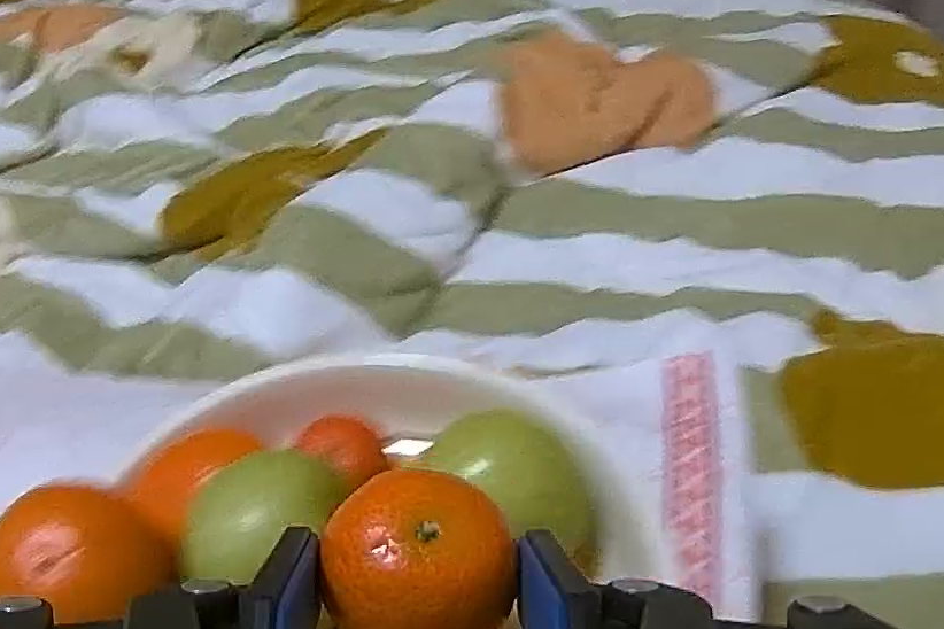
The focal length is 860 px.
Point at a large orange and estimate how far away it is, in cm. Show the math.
Pixel: (416, 549)
Endpoints: (322, 566), (515, 566)
Size in pixels = 515 - 322 = 193 px
Real size: about 3.0 cm
Depth = focal length * real size / size in pixels = 860 * 3.0 / 193 = 13.4 cm
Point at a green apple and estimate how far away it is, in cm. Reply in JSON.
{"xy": [244, 507], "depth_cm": 22.0}
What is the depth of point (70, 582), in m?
0.214
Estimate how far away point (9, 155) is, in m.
0.907
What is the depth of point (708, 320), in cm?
53.9
